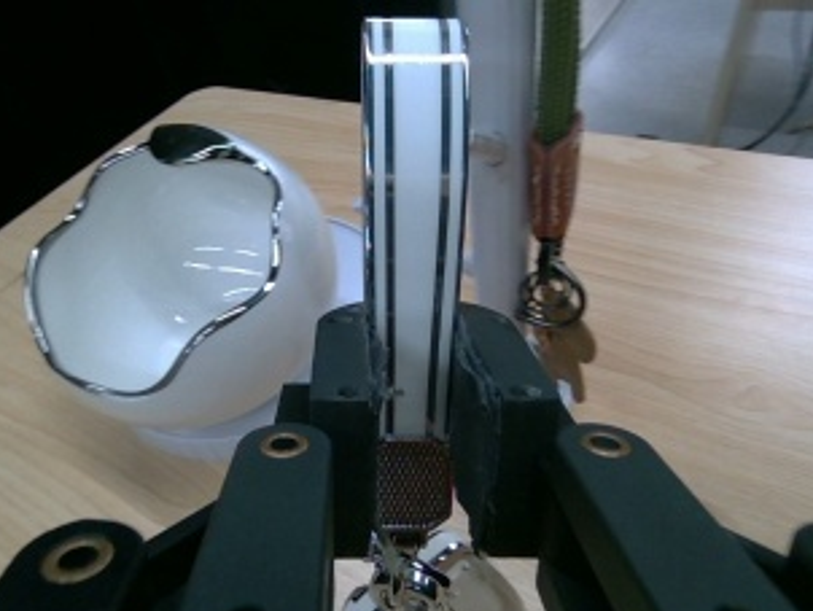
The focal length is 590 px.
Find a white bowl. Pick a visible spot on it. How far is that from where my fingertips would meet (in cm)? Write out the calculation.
Where the fingertips would meet: pixel (408, 356), depth ≈ 11.2 cm
White bowl: pixel (184, 267), depth ≈ 29.8 cm
Forward = object depth − fingertip depth = 29.8 − 11.2 = 18.6 cm
Right of the fingertips ≈ -9.9 cm
Down from the fingertips ≈ -3.4 cm
Straight-line distance = √(forward² + right² + down²) = √(18.6² + (-9.9)² + (-3.4)²) = 21.3 cm
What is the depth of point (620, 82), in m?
1.727
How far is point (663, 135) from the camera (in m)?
1.498
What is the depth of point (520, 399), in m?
0.076
